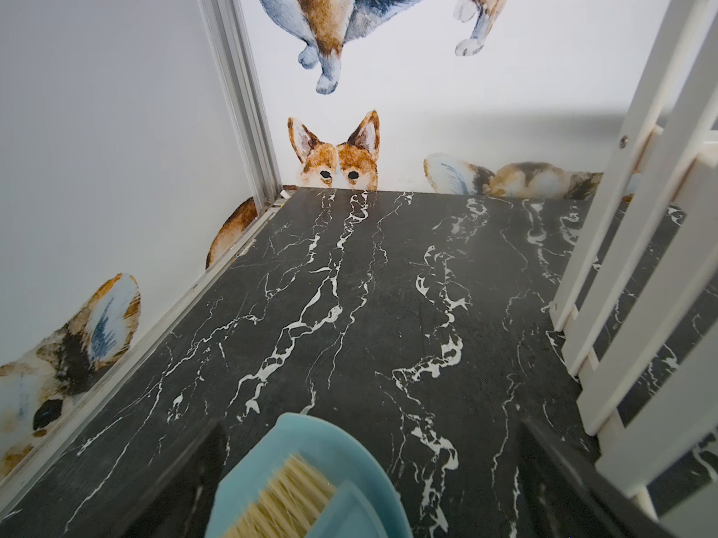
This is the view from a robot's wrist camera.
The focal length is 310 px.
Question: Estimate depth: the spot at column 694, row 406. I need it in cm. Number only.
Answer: 11.3

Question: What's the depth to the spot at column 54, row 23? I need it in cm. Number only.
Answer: 22.7

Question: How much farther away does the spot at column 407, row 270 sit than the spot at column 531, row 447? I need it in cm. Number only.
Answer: 22.8

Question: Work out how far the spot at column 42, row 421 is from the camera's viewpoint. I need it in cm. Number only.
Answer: 26.0

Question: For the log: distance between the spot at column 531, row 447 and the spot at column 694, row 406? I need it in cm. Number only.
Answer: 7.9

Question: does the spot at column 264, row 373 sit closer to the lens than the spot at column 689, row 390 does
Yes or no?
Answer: No.

